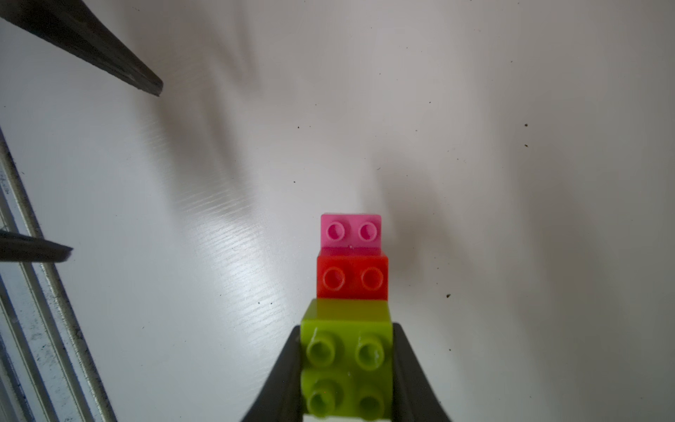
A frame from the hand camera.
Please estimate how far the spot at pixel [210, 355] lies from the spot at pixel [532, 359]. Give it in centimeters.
29.8
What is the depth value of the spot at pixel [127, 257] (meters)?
0.212
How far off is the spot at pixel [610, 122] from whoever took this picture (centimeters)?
21.6
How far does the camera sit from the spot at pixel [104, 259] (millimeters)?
212
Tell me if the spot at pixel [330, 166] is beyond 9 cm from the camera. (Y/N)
Y
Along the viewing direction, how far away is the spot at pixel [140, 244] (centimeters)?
21.2
